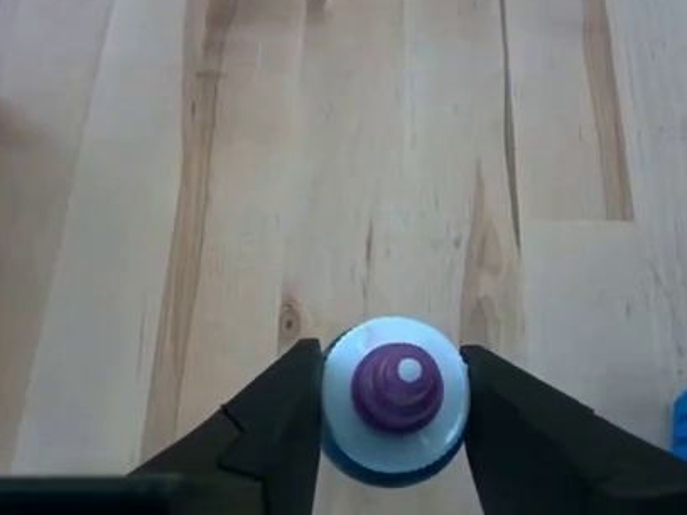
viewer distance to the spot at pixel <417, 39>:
0.238 m
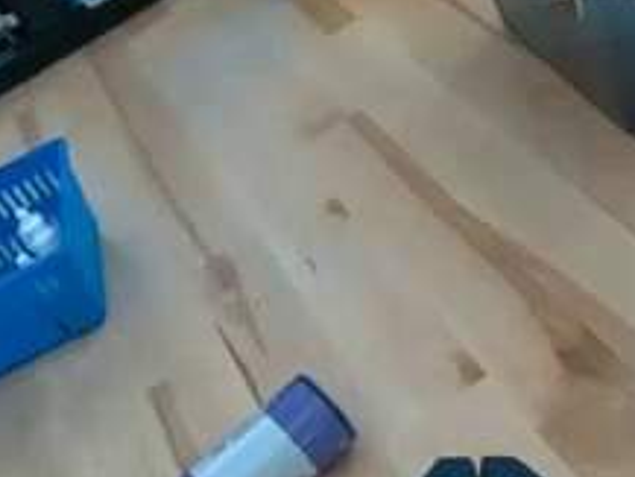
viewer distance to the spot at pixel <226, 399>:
0.432 m
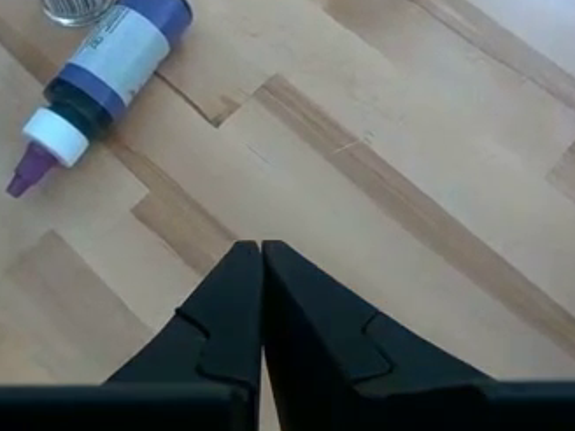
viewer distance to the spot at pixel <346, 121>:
0.280 m
